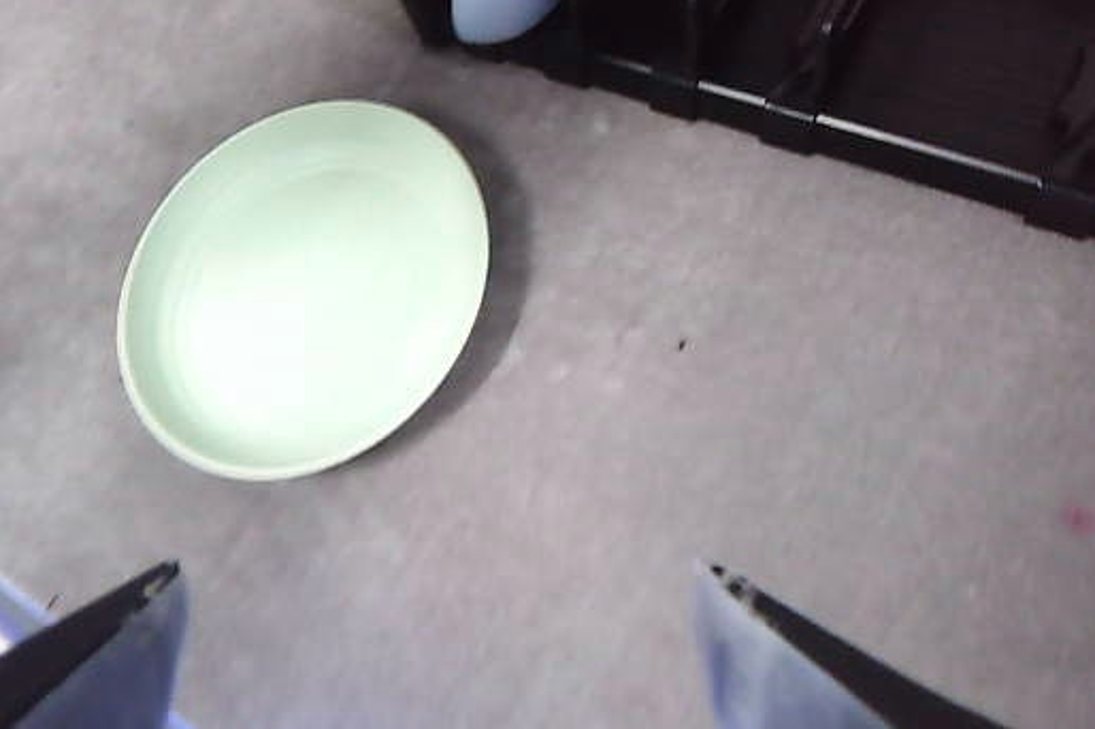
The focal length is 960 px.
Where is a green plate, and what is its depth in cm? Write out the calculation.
Location: (301, 297)
Endpoints: (156, 437), (449, 143)
Size in the image = sqrt((449 - 156)**2 + (437 - 143)**2) = 415 px
Physical size ~ 20.2 cm
Depth = focal length * physical size / size in the image = 960 * 20.2 / 415 = 46.7 cm
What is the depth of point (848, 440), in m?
0.383
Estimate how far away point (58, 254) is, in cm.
56.0
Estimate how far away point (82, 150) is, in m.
0.581
